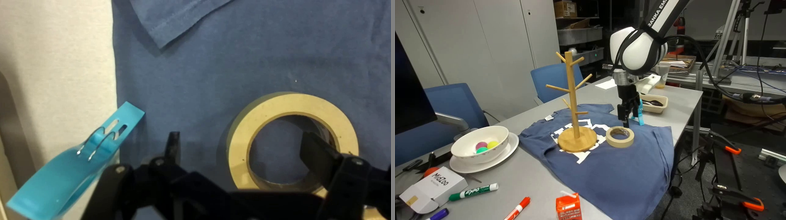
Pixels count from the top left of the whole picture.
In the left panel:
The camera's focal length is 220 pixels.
In this photo, of pixel (97, 203) and the blue clip at (70, 171), the more distant one is the blue clip at (70, 171).
Relative to the camera, pixel (122, 96) sits at a depth of 8.7 inches.
As far as I can tell, pixel (51, 34) is 8.4 inches from the camera.
The camera sees pixel (150, 47) at a depth of 8.3 inches.
From the lens, pixel (344, 108) is about 8.4 inches away.
The camera is separated from pixel (210, 156) by 9.0 inches.
The camera sees pixel (143, 51) at a depth of 8.3 inches.
distance from the blue clip at (70, 171) to pixel (143, 51) is roughly 4.8 inches
